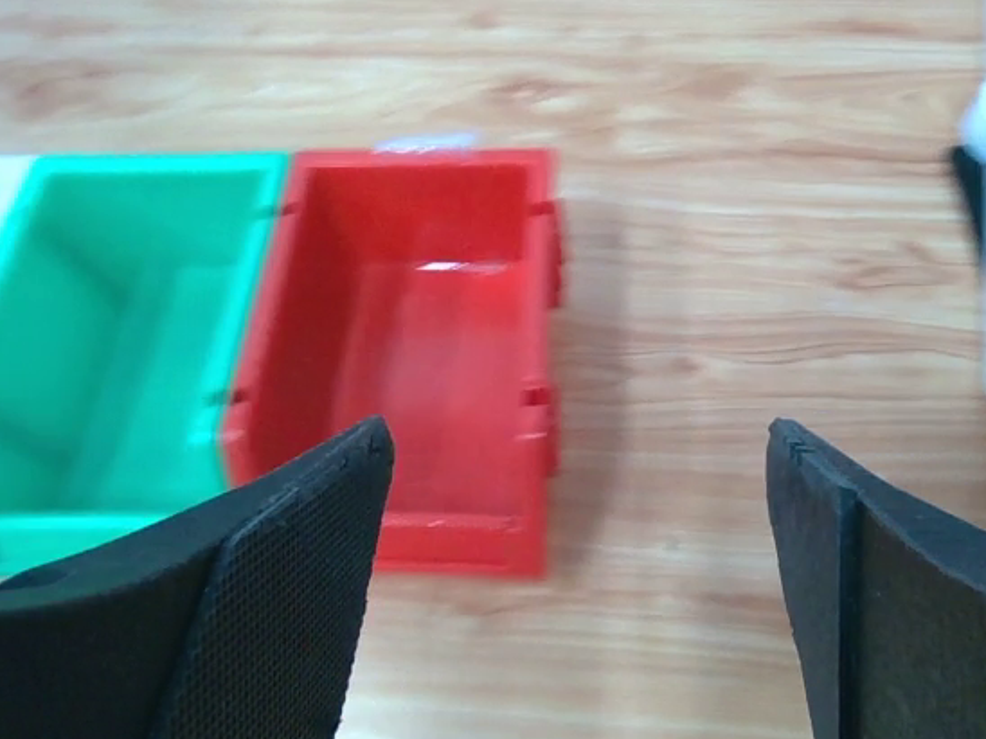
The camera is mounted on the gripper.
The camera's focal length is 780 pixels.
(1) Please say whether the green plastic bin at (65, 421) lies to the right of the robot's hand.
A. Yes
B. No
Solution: B
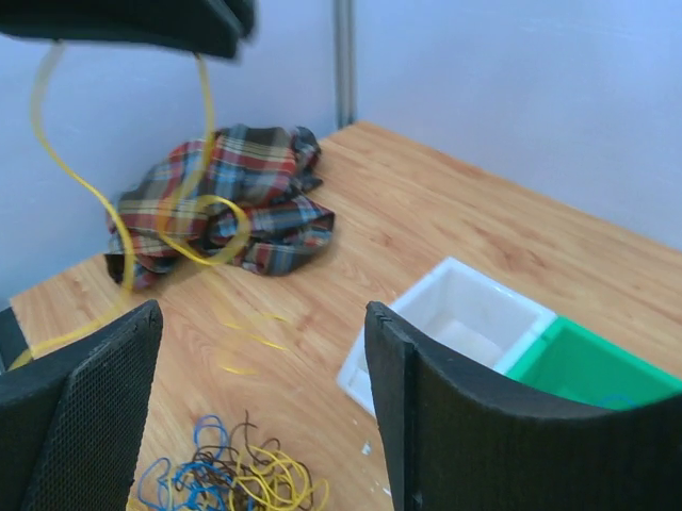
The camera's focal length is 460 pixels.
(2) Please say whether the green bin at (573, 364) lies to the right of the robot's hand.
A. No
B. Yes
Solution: B
